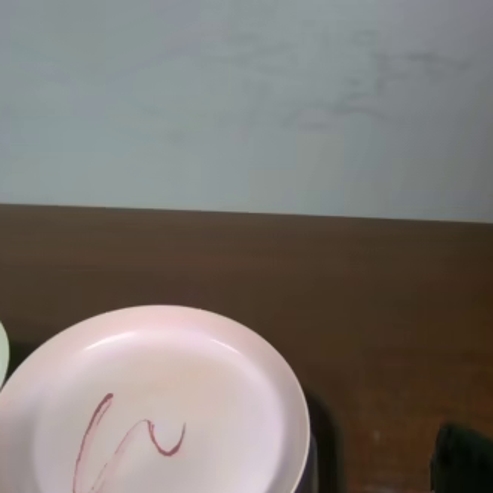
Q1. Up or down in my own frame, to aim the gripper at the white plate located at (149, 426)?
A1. down

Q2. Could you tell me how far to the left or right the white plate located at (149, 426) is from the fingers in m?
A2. left by 0.03m

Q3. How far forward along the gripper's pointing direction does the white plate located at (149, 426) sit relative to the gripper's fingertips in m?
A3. 0.15m

